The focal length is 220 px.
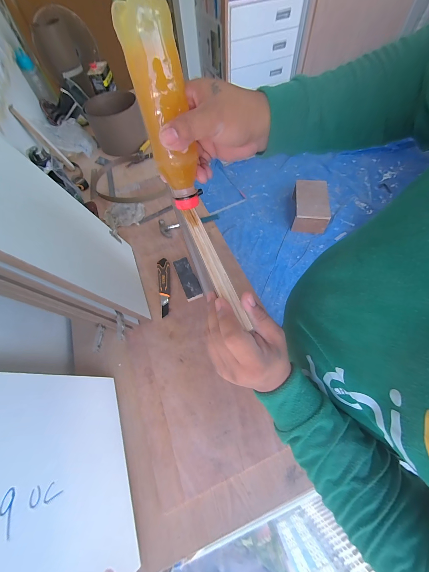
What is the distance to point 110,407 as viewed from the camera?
63.6cm

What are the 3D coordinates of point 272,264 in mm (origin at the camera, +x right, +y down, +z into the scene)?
(402, -145, 1553)

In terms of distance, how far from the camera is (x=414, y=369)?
17.3 cm

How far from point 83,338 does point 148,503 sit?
0.495 metres

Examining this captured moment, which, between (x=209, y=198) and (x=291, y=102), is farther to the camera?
(x=209, y=198)

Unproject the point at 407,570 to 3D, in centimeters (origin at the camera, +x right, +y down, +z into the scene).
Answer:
(17.2, 25.3, 20.0)

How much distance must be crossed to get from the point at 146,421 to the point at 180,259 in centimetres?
52.3

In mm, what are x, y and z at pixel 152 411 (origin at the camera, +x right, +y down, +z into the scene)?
(-167, 339, 607)

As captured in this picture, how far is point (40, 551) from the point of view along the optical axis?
14.93 inches

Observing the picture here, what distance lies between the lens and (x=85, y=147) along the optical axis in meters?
1.228

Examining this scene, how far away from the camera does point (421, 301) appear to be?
0.175 metres

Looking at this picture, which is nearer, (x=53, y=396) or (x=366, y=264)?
(x=366, y=264)

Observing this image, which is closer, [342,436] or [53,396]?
[342,436]

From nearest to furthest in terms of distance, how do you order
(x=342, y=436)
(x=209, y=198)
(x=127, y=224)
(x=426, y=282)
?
1. (x=426, y=282)
2. (x=342, y=436)
3. (x=127, y=224)
4. (x=209, y=198)

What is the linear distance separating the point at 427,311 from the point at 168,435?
2.007 ft

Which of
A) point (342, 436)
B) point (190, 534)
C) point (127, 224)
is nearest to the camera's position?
point (342, 436)

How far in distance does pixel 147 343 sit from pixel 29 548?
431 millimetres

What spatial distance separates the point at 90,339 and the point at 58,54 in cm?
170.9

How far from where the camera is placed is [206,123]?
225 mm

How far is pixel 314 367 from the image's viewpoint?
0.959 ft

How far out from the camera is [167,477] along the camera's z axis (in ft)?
1.752

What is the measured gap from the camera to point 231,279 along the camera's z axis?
2.623 feet

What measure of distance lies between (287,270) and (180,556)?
4.490 ft
